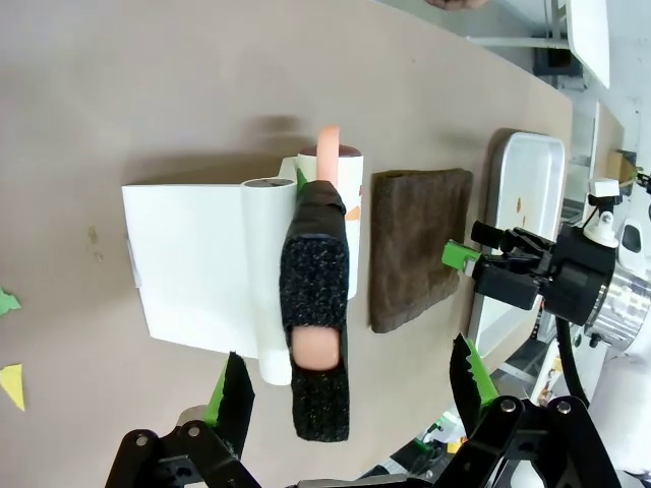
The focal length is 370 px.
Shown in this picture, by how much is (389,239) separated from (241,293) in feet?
0.61

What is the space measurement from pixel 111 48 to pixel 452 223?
37.5cm

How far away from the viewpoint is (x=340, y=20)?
0.25 m

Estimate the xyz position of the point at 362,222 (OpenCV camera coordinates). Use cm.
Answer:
(2.7, -3.7, 33.0)

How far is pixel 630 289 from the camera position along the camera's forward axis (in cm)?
24.9

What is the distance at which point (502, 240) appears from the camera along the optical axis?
0.37 m

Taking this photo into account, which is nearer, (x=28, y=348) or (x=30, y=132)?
(x=30, y=132)

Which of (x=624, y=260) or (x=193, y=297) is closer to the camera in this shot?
(x=193, y=297)

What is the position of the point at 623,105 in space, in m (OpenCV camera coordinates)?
(2.919, -1.588, 2.636)

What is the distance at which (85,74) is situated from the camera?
0.15 metres

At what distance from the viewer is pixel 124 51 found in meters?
0.16

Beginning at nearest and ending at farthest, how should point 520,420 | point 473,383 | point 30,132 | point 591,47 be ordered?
point 520,420, point 473,383, point 30,132, point 591,47

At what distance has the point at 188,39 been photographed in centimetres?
18.3

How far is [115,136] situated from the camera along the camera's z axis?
0.18m

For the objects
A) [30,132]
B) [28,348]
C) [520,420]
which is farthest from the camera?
[28,348]

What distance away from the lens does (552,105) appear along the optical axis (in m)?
0.58

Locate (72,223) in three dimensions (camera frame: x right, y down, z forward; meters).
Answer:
(-0.149, -0.023, 0.174)

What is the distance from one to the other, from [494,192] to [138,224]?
43.6 centimetres

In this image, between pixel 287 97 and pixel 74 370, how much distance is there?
23.8 cm

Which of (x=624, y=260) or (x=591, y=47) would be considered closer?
(x=624, y=260)

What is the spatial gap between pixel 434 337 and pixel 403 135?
0.28m

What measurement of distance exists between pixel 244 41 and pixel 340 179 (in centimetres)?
11.4

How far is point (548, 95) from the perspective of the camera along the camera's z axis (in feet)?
1.83
